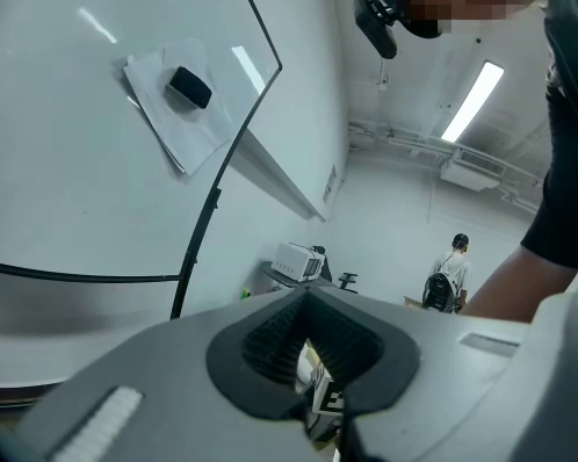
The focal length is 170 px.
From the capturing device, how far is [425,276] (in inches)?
98.41

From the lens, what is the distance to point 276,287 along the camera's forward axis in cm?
219.2

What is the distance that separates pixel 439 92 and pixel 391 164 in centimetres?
163.1

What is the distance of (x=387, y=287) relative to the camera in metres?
2.704

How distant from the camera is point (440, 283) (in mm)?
1368

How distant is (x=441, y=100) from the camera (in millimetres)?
1378

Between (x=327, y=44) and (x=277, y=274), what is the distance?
2063 mm

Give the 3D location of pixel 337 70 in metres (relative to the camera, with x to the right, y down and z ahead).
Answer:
(0.473, -1.694, 1.346)

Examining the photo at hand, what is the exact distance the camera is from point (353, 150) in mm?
3128

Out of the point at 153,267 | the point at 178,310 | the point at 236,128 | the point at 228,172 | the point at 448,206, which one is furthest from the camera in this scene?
the point at 448,206

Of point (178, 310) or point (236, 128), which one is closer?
point (236, 128)

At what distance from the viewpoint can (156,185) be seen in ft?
1.229

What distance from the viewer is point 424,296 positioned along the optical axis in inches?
61.92

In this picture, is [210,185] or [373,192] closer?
[210,185]

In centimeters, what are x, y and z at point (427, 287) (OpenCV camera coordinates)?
(144.6, 65.2, 152.0)

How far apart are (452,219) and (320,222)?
2473 millimetres

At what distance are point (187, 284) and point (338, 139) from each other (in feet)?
7.968

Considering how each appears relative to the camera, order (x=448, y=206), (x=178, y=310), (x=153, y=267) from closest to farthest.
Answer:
(x=153, y=267) < (x=178, y=310) < (x=448, y=206)

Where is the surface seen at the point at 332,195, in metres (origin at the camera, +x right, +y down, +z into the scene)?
(0.744, -0.604, 2.893)

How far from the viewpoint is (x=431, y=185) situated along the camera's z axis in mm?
2573

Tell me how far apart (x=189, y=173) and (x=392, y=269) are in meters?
3.168

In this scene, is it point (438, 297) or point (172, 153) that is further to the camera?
point (438, 297)

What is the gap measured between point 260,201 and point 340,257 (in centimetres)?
212.7
